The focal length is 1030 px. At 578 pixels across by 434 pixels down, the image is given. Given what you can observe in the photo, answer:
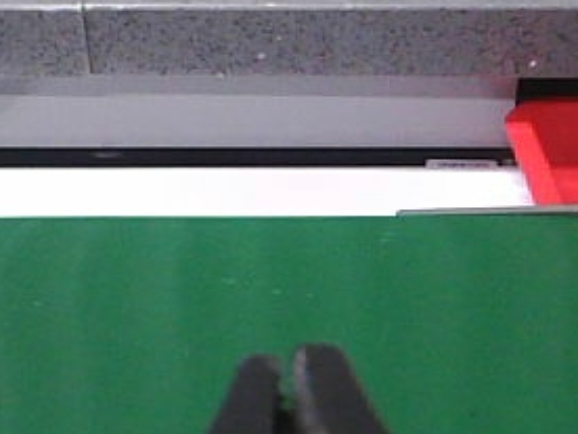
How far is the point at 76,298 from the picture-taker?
341 millimetres

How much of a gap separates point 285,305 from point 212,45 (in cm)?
22.3

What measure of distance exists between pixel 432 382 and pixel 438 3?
0.261 metres

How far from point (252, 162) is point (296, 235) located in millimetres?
209

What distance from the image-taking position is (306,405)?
9.9 cm

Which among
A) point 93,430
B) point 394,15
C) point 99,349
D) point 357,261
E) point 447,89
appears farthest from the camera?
point 447,89

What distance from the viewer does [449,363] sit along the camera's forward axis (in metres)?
0.309

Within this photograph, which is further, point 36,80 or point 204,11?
point 36,80

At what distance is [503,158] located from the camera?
0.570 meters

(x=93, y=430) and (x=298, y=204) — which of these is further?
(x=298, y=204)

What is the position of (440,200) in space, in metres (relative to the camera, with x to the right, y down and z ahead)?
(0.079, -0.009, 0.535)

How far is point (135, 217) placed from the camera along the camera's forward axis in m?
0.383

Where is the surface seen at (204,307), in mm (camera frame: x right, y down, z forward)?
(-27, 29, 336)

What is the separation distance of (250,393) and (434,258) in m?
0.261

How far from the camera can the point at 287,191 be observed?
54.6 cm

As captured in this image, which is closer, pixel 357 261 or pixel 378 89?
pixel 357 261

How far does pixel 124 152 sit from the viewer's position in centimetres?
58.3

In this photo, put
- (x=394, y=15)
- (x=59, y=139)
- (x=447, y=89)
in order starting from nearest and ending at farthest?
(x=394, y=15)
(x=447, y=89)
(x=59, y=139)

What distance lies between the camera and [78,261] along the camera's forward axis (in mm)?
360

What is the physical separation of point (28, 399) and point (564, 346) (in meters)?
0.159

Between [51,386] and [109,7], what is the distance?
0.264 m

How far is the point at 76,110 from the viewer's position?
1.861 feet

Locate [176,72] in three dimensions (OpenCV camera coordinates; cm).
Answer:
(-5.8, -7.5, 53.2)
